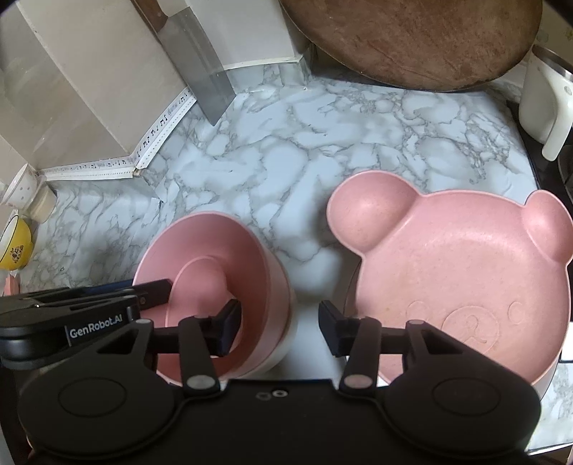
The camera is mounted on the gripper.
Q: Quick check: how far is point (167,161) from the marble counter at pixel (322,136)?
1: 0.210 meters 2: 0.400 meters
A: 1: 0.210 meters
Q: Quick check: how far is point (260,126) from point (410,80)?
1: 0.998 meters 2: 0.491 meters 3: 0.119 meters 4: 0.242 meters
A: 4: 0.242 meters
Q: Quick check: how far is point (309,410) from point (68,238)?
1: 1.463 meters 2: 0.508 meters 3: 0.299 meters 4: 0.862 meters
A: 2: 0.508 meters
Q: Quick check: how far is point (256,102) from point (394,117)?
1: 0.218 meters 2: 0.123 meters
A: 1: 0.218 meters
Q: Depth of the marble counter at pixel (322,136) from the viewer?
1: 0.144 meters 2: 0.065 meters 3: 0.316 meters
A: 3: 0.316 meters
Q: Need depth of point (167,161) from the camera.
1: 0.224 meters 2: 0.330 meters 3: 0.716 meters 4: 0.486 meters
A: 2: 0.330 meters
Q: Estimate depth: point (68,238).
1: 0.369 meters 2: 0.792 meters 3: 1.702 meters
A: 1: 0.369 meters
